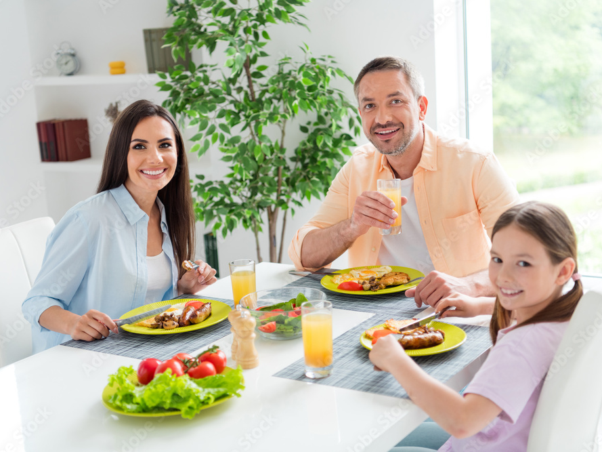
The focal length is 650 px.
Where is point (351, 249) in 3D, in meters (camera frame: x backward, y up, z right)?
(-2.37, -0.09, 0.19)

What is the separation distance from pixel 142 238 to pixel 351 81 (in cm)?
142

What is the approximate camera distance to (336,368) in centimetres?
136

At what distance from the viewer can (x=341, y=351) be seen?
1.45 metres

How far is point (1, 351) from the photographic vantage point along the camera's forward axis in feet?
6.77

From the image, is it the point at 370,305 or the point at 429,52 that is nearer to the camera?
the point at 370,305

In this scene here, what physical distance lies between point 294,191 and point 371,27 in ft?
2.85

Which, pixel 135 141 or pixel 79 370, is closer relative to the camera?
pixel 79 370

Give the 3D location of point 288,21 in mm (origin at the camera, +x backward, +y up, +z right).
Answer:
(-2962, 939, -59)

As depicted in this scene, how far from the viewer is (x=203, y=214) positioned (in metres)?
3.23

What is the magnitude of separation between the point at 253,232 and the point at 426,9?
1419 millimetres

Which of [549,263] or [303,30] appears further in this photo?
[303,30]

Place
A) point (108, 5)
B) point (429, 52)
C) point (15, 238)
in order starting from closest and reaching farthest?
point (15, 238) → point (429, 52) → point (108, 5)

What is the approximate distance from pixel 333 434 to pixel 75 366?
2.22 ft

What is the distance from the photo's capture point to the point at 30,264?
2.20m

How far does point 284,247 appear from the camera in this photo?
11.9ft

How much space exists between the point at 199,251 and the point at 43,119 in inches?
52.9

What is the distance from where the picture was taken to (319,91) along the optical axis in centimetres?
300

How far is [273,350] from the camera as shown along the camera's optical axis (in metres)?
1.50

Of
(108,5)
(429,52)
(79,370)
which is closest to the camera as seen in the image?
(79,370)

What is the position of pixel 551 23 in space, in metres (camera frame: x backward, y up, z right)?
(-2.86, 0.89, 1.11)

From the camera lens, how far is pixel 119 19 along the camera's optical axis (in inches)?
154

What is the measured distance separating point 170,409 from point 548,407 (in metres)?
0.68
